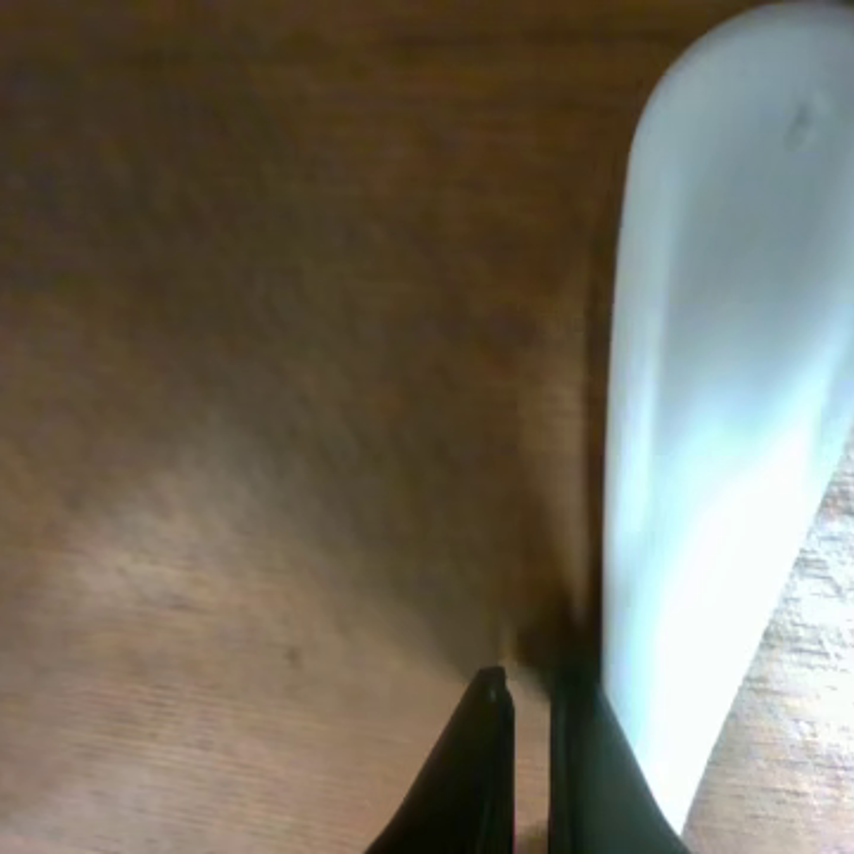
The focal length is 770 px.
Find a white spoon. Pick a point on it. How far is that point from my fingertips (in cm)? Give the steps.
Where the fingertips would meet: pixel (508, 707), depth ≈ 9.5 cm
White spoon: pixel (788, 143), depth ≈ 5.9 cm
Forward = object depth - fingertip depth = 5.9 - 9.5 = -3.6 cm
Right of the fingertips ≈ 2.2 cm
Down from the fingertips ≈ -5.7 cm
Straight-line distance = sqrt(forward^2 + right^2 + down^2) = sqrt((-3.6)^2 + 2.2^2 + (-5.7)^2) = 7.1 cm
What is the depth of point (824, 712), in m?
0.092
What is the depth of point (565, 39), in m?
0.060
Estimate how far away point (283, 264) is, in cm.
7.4
